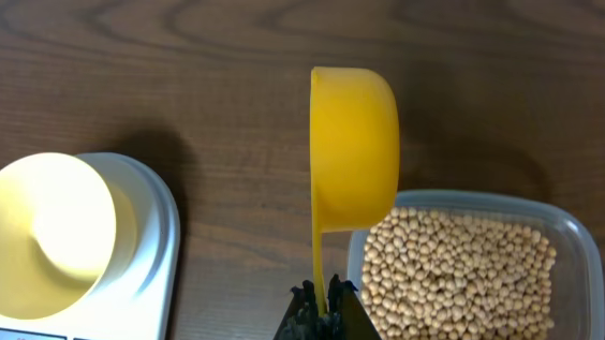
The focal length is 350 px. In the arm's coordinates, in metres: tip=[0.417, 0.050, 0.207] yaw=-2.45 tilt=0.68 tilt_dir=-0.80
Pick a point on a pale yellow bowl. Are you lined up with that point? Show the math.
Pale yellow bowl: pixel (44, 233)
Where the gripper would land if lowered straight down: (330, 291)
Offset right in the picture ≈ -0.236 m
Offset up in the picture ≈ 0.045 m
Picture right, in the arm's axes = (cos(yaw), sin(yaw)) = (cos(-2.45), sin(-2.45)) = (-0.770, -0.638)
Picture up, in the arm's axes = (-sin(yaw), cos(yaw)) = (0.638, -0.770)
Move = offset right × picture right + offset up × picture up = -0.236 × (-0.770, -0.638) + 0.045 × (0.638, -0.770) = (0.210, 0.116) m
New position = tip + move = (0.417, 0.050) + (0.210, 0.116) = (0.627, 0.166) m
Distance to move = √(0.210² + 0.116²) = 0.240 m
Lined up (within 0.02 m)? 0.240 ≥ 0.02, so no
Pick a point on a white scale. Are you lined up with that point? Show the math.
White scale: pixel (155, 267)
Where the gripper would land if lowered straight down: (330, 291)
Offset right in the picture ≈ -0.145 m
Offset up in the picture ≈ 0.018 m
Picture right, in the arm's axes = (cos(yaw), sin(yaw)) = (cos(-2.45), sin(-2.45)) = (-0.770, -0.638)
Picture up, in the arm's axes = (-sin(yaw), cos(yaw)) = (0.638, -0.770)
Move = offset right × picture right + offset up × picture up = -0.145 × (-0.770, -0.638) + 0.018 × (0.638, -0.770) = (0.123, 0.079) m
New position = tip + move = (0.417, 0.050) + (0.123, 0.079) = (0.540, 0.129) m
Distance to move = √(0.123² + 0.079²) = 0.146 m
Lined up (within 0.02 m)? 0.146 ≥ 0.02, so no
